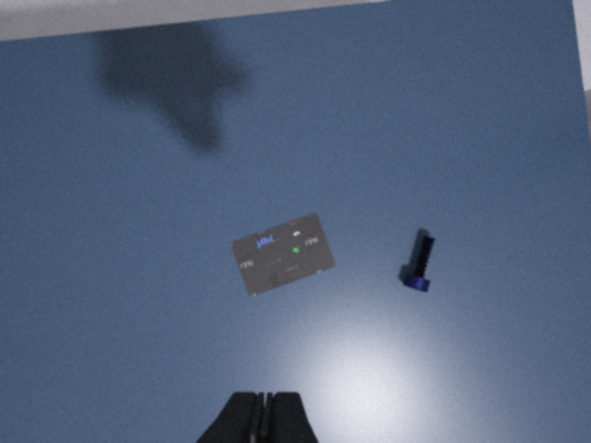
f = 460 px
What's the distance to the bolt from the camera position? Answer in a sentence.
The depth is 41.5 cm.
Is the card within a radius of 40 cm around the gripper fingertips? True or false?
true
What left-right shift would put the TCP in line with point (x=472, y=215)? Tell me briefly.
About 17.5 cm to the right.
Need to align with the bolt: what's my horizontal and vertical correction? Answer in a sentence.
I'd say 12.1 cm to the right and 2.2 cm up.
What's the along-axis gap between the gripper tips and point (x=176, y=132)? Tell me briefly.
28.6 cm.
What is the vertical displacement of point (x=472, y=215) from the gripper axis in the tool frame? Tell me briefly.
Just 7.0 cm up.
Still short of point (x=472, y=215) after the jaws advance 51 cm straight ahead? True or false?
false
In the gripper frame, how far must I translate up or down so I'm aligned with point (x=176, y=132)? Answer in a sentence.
I'd say 14.8 cm up.
